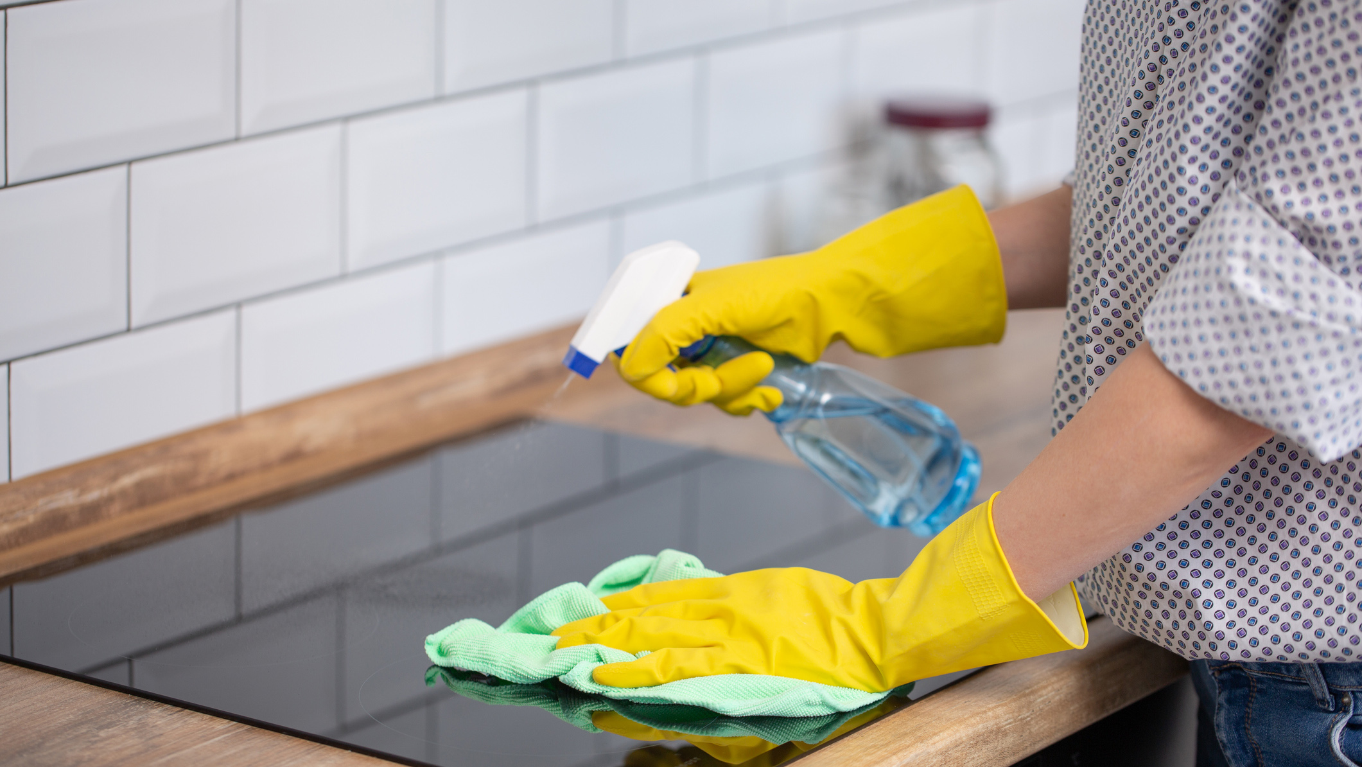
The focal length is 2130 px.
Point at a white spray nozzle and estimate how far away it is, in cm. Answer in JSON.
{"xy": [631, 301], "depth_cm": 109.9}
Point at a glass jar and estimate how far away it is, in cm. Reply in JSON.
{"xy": [939, 149], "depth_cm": 175.0}
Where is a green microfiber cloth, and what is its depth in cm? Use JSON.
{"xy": [576, 663], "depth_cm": 101.0}
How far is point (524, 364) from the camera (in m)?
1.471
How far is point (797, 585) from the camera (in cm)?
103.8
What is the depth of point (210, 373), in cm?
126.7
